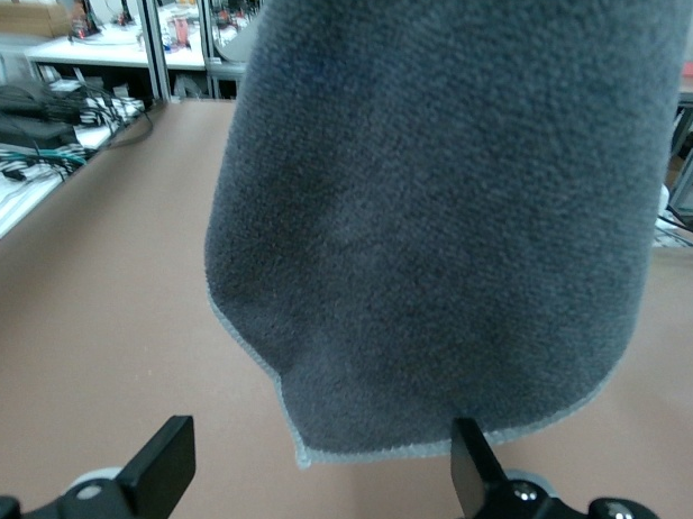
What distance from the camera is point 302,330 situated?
0.560ft

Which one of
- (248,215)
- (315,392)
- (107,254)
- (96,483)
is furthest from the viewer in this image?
(107,254)

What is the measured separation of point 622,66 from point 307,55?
0.080 meters

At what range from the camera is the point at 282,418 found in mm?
433

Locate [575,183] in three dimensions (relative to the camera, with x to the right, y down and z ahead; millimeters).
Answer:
(61, -20, 114)

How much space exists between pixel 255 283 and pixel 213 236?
2.3 centimetres

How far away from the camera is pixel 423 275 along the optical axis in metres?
0.138

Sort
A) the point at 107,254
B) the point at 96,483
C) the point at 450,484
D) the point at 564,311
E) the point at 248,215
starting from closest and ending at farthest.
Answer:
the point at 96,483 < the point at 564,311 < the point at 248,215 < the point at 450,484 < the point at 107,254

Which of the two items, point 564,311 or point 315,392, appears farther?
point 315,392

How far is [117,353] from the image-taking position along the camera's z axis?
491mm

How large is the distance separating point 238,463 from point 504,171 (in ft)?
1.218

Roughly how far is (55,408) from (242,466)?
20.0 centimetres

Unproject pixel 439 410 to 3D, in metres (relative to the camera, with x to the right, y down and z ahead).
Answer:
(0.034, 0.055, 0.156)

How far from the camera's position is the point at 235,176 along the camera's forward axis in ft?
0.476

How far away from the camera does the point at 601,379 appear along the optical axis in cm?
13.8

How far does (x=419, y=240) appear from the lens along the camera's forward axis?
134 mm

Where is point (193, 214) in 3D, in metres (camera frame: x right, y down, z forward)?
(-0.268, -0.080, 0.768)

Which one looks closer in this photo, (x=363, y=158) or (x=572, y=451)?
(x=363, y=158)

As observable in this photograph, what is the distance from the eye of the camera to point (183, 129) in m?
1.142

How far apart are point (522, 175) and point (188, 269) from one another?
1.920 feet

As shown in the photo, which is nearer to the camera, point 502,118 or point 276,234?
point 502,118

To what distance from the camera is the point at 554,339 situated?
134 mm

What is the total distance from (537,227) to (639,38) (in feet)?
0.163
